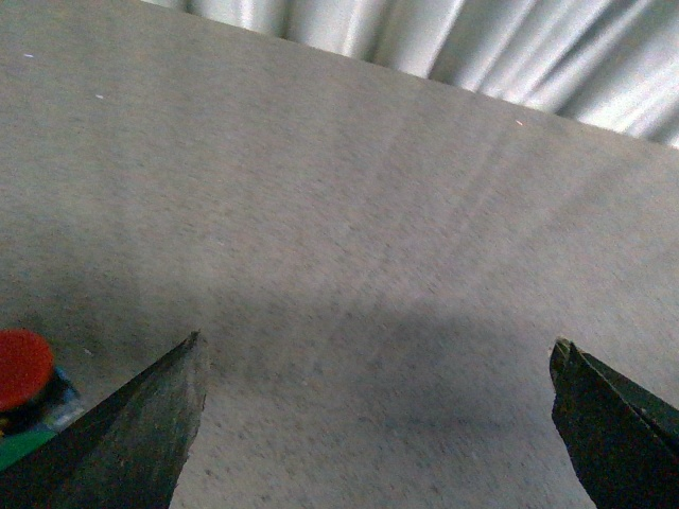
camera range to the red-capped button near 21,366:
5.8 inches
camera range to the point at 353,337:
12.3 inches
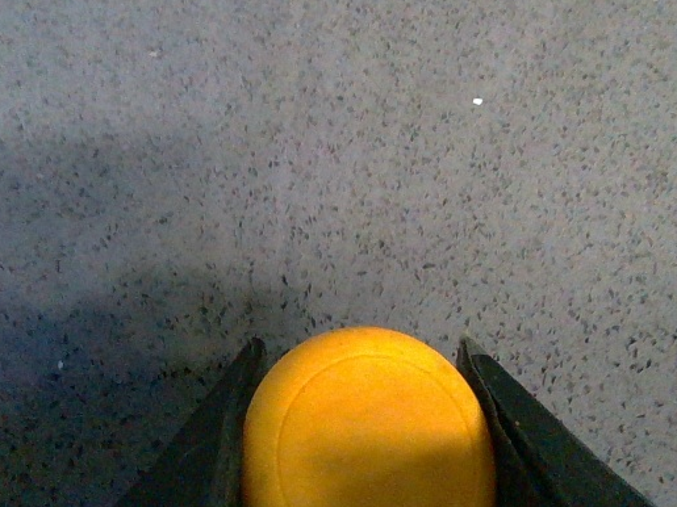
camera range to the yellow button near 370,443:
3.0 inches
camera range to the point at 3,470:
4.8 inches
